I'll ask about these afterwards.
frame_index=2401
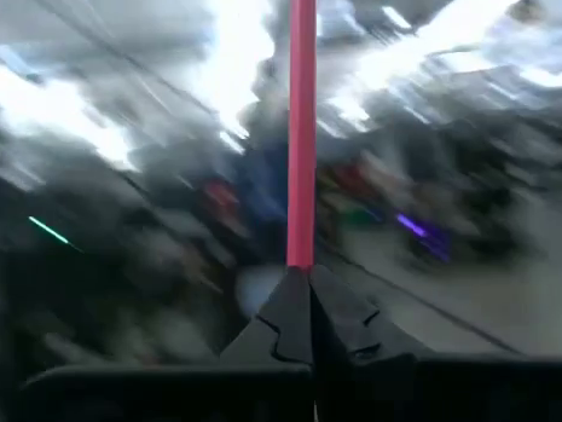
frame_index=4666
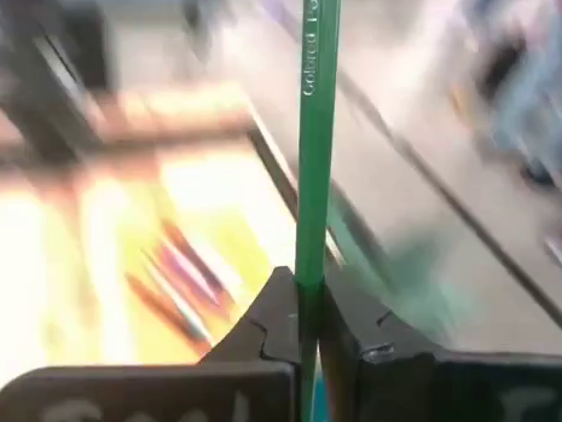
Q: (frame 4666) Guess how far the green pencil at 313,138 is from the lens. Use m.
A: The green pencil at 313,138 sits about 0.08 meters away.
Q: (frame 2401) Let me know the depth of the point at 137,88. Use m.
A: About 2.82 meters.
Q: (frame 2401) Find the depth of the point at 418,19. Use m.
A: About 3.10 meters.
